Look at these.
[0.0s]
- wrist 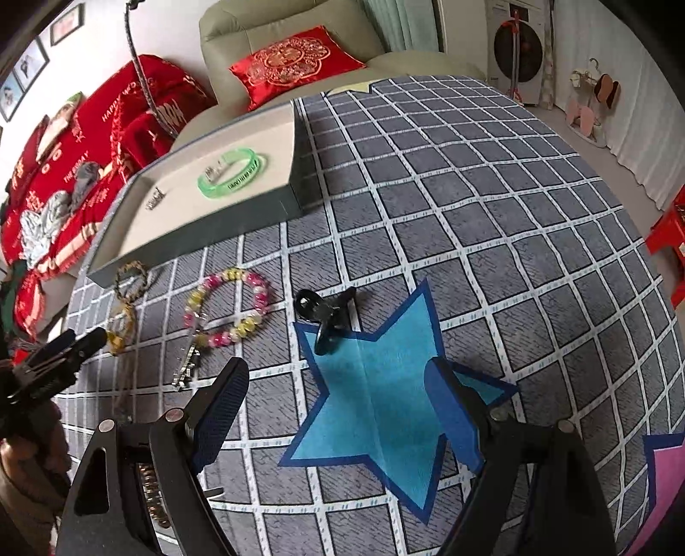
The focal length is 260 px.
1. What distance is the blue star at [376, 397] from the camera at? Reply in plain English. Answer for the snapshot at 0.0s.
The blue star at [376, 397] lies at roughly 133 millimetres from the camera.
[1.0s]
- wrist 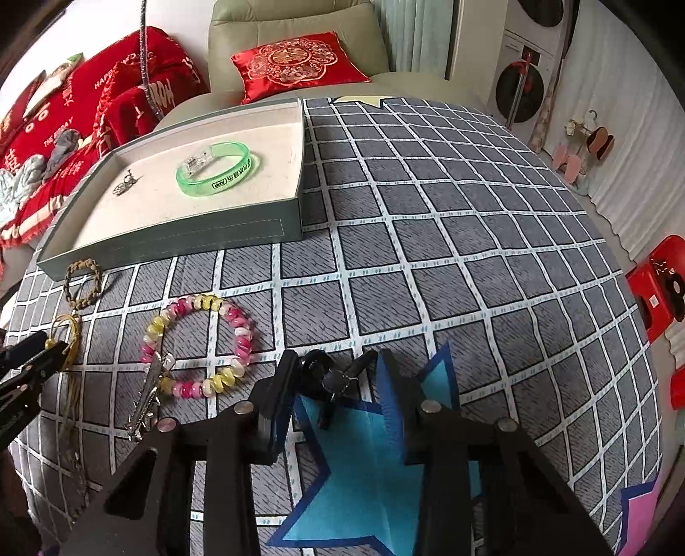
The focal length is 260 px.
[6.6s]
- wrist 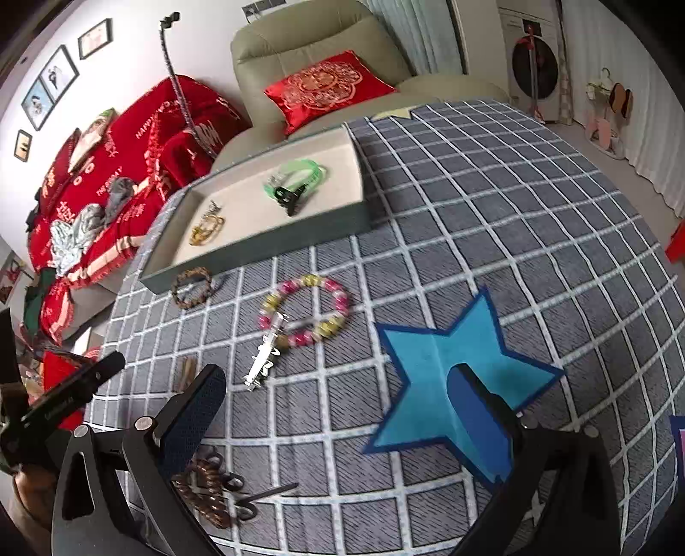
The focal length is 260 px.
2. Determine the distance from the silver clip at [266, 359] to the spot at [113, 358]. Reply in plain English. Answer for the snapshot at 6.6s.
Between the silver clip at [266, 359] and the spot at [113, 358], the distance is 146 millimetres.
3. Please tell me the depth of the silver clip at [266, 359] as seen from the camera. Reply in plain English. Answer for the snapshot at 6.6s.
The z-distance from the camera to the silver clip at [266, 359] is 185 millimetres.
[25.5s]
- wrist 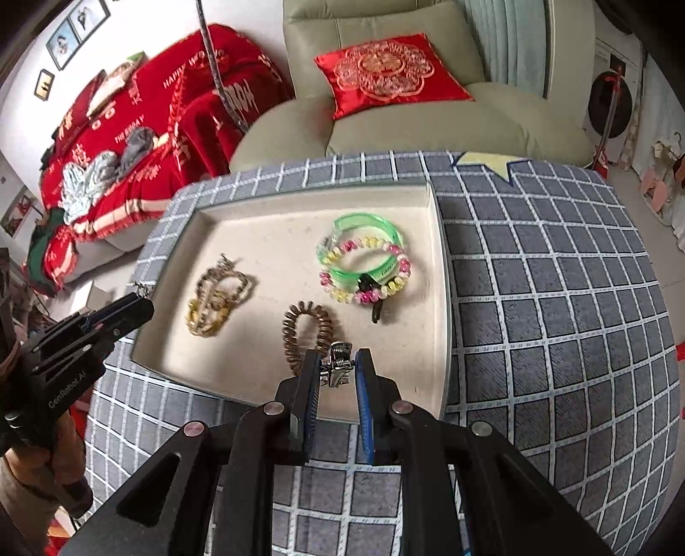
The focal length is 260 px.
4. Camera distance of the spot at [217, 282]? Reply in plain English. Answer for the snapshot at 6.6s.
Looking through the camera, the spot at [217, 282] is about 264 millimetres away.
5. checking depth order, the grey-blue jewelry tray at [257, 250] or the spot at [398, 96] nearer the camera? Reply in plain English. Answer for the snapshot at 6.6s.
Of the grey-blue jewelry tray at [257, 250] and the spot at [398, 96], nearest the camera position is the grey-blue jewelry tray at [257, 250].
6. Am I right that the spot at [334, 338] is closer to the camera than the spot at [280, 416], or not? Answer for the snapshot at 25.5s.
no
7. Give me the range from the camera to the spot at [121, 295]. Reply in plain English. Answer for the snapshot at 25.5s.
The depth of the spot at [121, 295] is 1181 millimetres.
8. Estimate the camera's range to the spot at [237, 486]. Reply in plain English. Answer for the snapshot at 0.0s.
The spot at [237, 486] appears at a camera distance of 121 millimetres.
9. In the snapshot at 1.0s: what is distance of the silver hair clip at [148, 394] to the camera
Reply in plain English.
The distance from the camera to the silver hair clip at [148, 394] is 107 millimetres.
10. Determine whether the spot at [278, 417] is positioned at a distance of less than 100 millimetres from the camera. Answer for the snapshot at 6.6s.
no
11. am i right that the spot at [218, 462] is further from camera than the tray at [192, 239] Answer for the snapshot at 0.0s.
no
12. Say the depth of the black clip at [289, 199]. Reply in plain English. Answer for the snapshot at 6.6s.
Measured from the camera, the black clip at [289, 199] is 278 millimetres away.
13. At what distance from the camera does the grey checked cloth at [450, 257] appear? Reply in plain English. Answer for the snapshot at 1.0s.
The distance from the camera to the grey checked cloth at [450, 257] comes out to 164 millimetres.
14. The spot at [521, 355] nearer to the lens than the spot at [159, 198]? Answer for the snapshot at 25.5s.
yes
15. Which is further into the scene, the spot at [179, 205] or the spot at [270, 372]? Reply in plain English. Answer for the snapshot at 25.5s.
Comparing how far the spot at [179, 205] and the spot at [270, 372] are from the camera, the farther is the spot at [179, 205].
